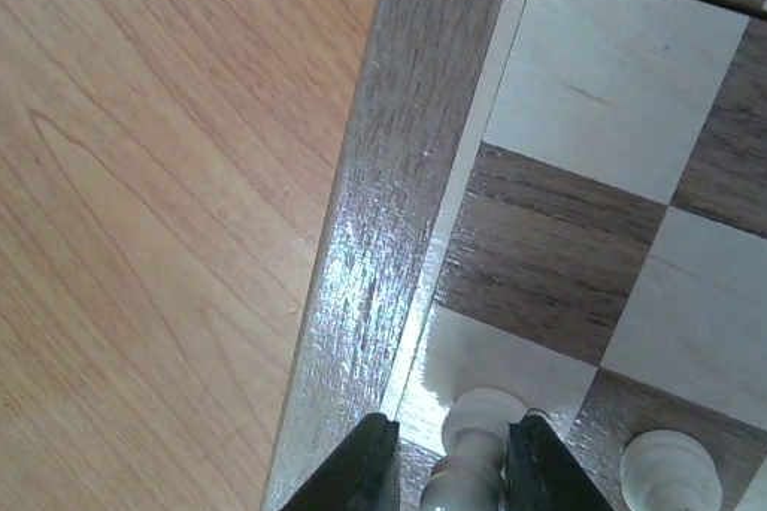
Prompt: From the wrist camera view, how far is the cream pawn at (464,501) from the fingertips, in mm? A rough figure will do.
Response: About 13 mm from the cream pawn at (464,501).

